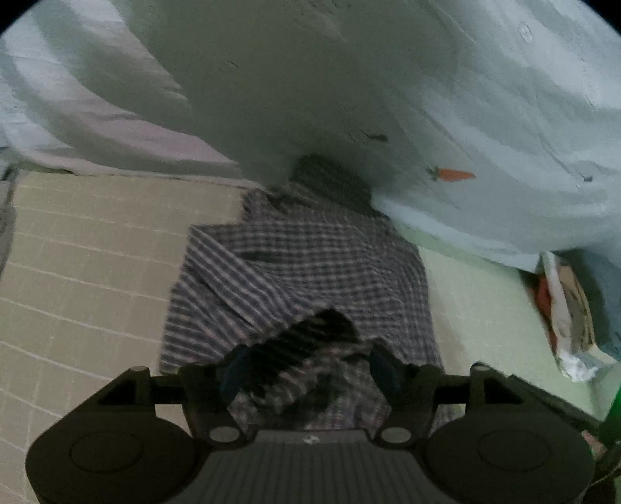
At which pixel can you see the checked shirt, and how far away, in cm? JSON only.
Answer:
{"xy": [295, 264], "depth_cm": 31.6}

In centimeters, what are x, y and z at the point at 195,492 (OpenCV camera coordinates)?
(-2.2, 4.0, 3.9)

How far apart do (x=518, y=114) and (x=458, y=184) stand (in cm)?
14.8

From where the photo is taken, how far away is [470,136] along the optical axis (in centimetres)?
29.6

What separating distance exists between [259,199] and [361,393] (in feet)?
0.86

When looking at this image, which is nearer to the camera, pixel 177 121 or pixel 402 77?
pixel 402 77

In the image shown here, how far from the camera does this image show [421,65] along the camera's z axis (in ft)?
0.77

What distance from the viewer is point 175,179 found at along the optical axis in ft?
1.21

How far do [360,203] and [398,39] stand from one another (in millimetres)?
268

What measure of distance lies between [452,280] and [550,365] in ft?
1.05

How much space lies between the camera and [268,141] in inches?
14.63

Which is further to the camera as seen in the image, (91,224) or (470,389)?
(91,224)

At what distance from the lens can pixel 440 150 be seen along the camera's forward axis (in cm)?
32.8

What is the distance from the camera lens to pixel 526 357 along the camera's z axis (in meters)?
0.41

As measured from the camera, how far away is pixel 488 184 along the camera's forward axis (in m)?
0.36

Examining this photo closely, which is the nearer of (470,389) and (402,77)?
(470,389)

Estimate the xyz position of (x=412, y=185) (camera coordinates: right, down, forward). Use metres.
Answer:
(0.154, -0.140, 0.411)

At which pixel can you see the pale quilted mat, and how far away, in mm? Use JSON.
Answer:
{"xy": [85, 271], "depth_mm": 233}

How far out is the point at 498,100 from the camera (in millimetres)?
246
